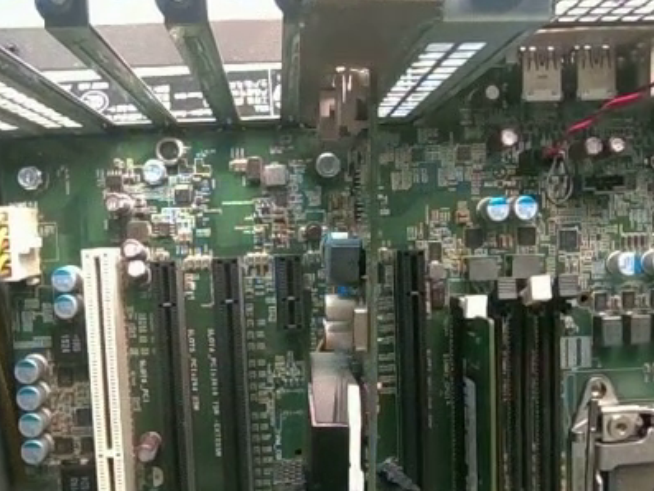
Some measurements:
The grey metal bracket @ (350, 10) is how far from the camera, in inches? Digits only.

4

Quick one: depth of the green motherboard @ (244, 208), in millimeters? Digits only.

221

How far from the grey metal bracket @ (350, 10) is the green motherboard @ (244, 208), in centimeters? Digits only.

12

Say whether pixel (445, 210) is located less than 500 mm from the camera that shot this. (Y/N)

Y

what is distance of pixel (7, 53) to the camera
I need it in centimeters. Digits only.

13

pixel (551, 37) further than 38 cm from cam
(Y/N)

N

